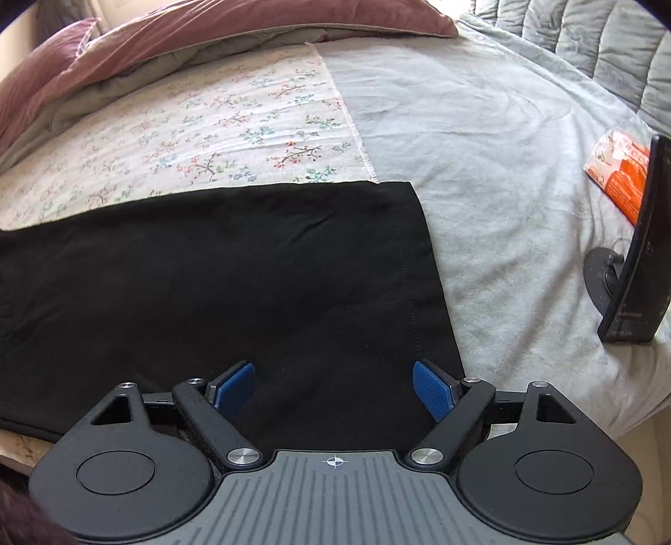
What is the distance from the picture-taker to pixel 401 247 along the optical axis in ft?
0.744

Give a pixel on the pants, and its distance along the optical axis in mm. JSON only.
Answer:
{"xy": [235, 268], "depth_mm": 228}

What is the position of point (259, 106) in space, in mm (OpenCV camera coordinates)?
(-115, -267, 389)

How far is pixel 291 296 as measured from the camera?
0.213 metres

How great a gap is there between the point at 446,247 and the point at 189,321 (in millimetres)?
200

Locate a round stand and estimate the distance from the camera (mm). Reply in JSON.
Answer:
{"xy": [597, 278], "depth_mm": 207}

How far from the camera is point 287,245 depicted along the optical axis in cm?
23.7

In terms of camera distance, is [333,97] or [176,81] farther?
[176,81]

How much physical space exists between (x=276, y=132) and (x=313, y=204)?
15.2cm

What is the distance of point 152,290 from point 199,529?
23.2cm

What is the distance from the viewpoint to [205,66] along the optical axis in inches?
22.60

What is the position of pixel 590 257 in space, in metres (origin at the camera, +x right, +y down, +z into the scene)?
(0.235, -0.029, 0.218)

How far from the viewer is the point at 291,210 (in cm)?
25.6

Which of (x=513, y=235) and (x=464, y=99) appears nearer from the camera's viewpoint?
(x=513, y=235)

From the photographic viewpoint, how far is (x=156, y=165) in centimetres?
33.0

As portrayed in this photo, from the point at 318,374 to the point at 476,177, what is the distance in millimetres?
242

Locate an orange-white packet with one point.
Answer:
[617, 167]

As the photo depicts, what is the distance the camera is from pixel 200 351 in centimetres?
19.5

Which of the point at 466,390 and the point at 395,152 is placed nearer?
the point at 466,390

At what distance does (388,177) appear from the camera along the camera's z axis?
0.923ft

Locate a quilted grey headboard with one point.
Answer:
(587, 37)
